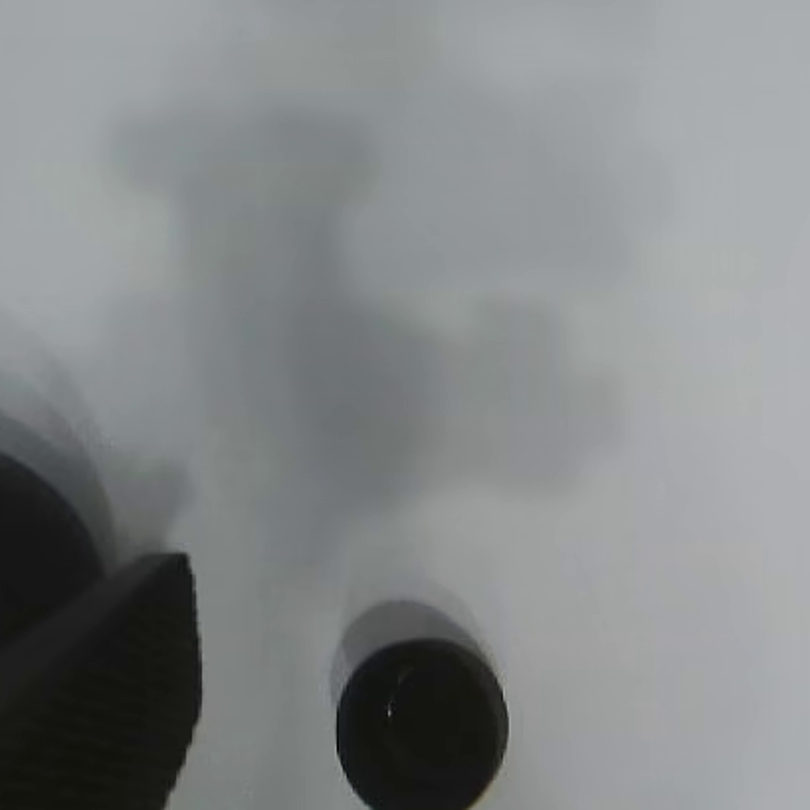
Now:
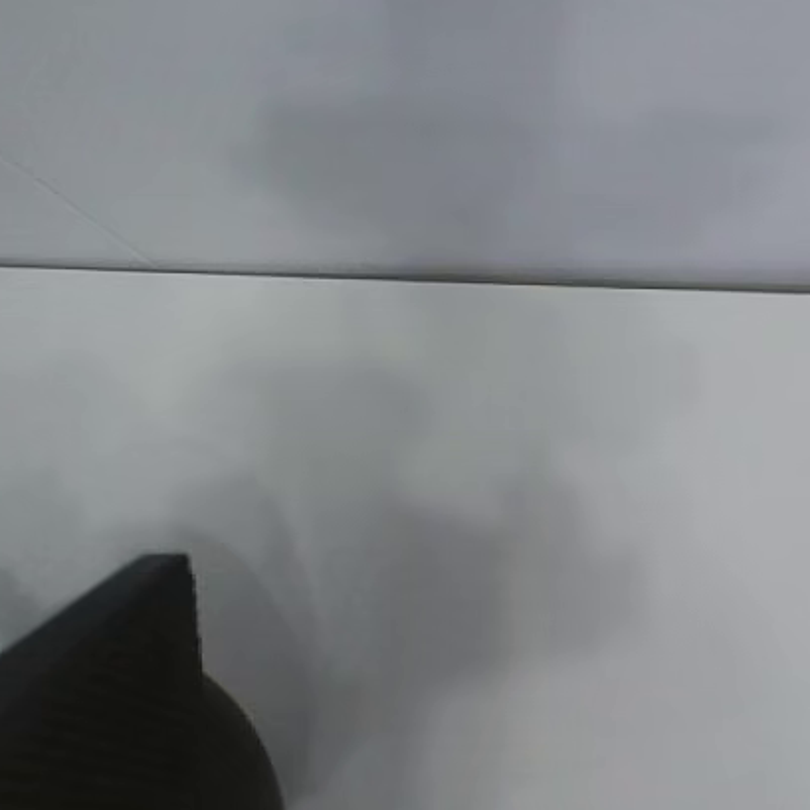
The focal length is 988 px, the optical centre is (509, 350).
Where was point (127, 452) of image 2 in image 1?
[23, 149]
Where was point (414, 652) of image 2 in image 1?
[355, 352]
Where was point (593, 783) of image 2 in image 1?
[541, 470]
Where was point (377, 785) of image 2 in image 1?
[322, 480]
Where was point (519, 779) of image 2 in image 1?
[467, 469]
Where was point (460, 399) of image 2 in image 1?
[393, 81]
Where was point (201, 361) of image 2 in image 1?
[95, 43]
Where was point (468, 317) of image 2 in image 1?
out of view
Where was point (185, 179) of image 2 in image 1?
out of view
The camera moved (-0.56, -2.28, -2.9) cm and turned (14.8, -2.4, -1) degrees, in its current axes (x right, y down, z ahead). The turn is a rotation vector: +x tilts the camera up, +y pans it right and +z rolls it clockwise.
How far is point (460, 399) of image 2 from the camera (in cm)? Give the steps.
Match in image 1: (393, 81)
Lens distortion: small
Corrected for the turn = (393, 81) rotated by (-14.8, 2.4, 1) degrees = (441, 342)
Disparity in y = 342 - 399 = -57 px
Pixels from centre = 342 - 350 = -8 px
Depth = (focal length * move down - pixels from centre * move ahead) / disparity = (988 * (-2.28) - (-8) * (-2.9)) / (-57) = (-2252.64 - 23.2) / (-57) = -2275.84 / (-57) = 39.9 cm
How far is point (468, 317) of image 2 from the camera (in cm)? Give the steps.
Match in image 1: out of view, so can't triangulate
Depth: about 42.1 cm
